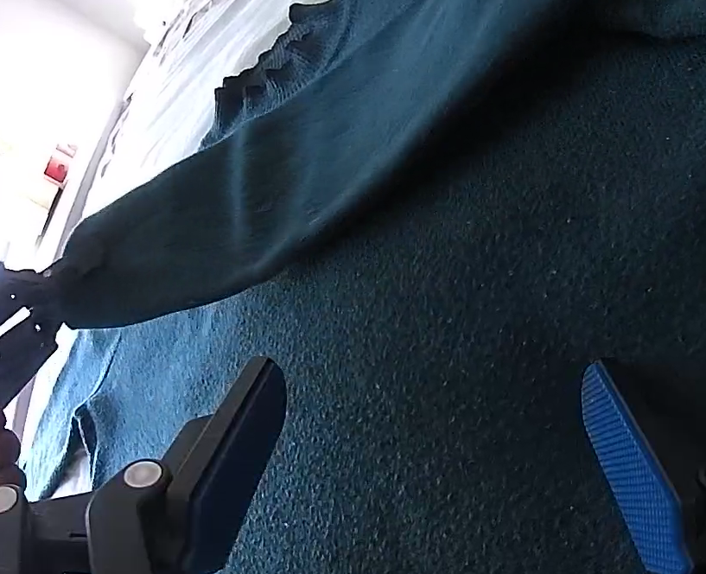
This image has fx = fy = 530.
What's the depth to the point at (64, 25) in millimeters? Number only. 1944
Where along the depth axis is the point at (628, 335), counting from the camera in millimeters? Number only. 127
How far are the point at (317, 363) and the point at (516, 462) from each other in millimeters? Number only. 99
